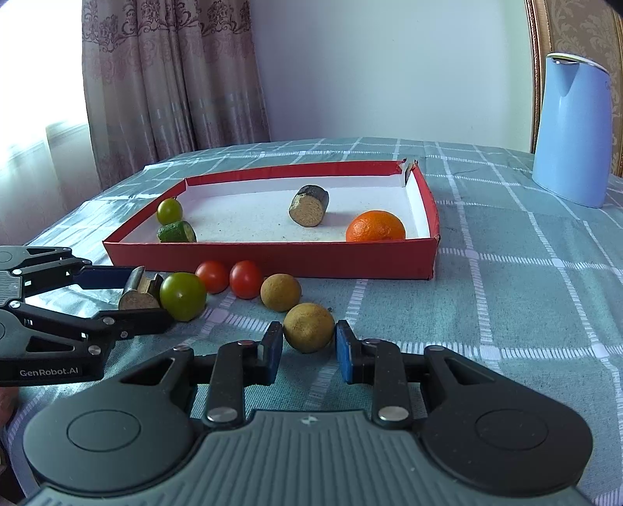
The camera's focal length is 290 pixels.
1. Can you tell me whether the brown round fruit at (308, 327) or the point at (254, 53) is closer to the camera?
I'd say the brown round fruit at (308, 327).
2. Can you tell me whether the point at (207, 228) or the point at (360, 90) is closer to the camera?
I'd say the point at (207, 228).
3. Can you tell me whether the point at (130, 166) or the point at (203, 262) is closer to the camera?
I'd say the point at (203, 262).
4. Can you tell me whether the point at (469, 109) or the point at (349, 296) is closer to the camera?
I'd say the point at (349, 296).
